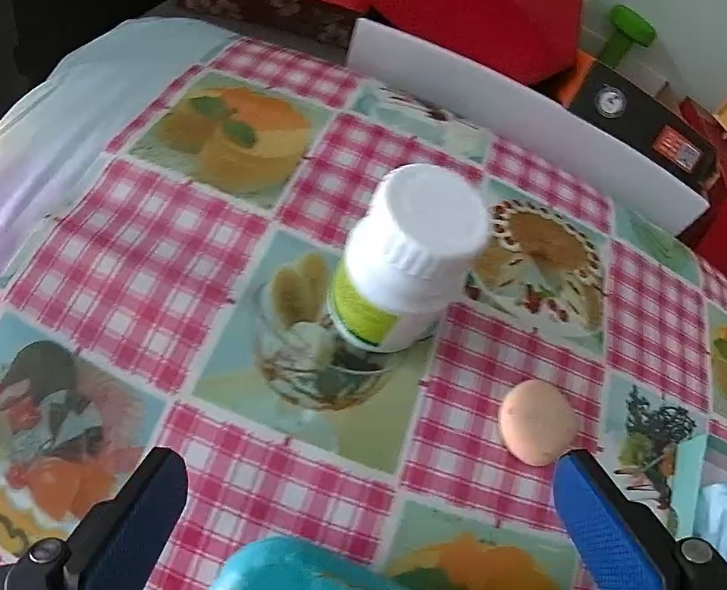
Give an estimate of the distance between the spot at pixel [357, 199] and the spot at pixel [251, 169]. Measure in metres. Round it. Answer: Roughly 0.08 m
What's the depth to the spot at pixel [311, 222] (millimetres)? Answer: Roughly 294 mm
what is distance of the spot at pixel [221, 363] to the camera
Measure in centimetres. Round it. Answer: Roughly 24 cm
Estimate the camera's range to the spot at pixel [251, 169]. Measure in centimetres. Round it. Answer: Roughly 30 cm
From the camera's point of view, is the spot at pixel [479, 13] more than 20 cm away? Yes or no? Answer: Yes
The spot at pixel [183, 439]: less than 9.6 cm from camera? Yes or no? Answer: No
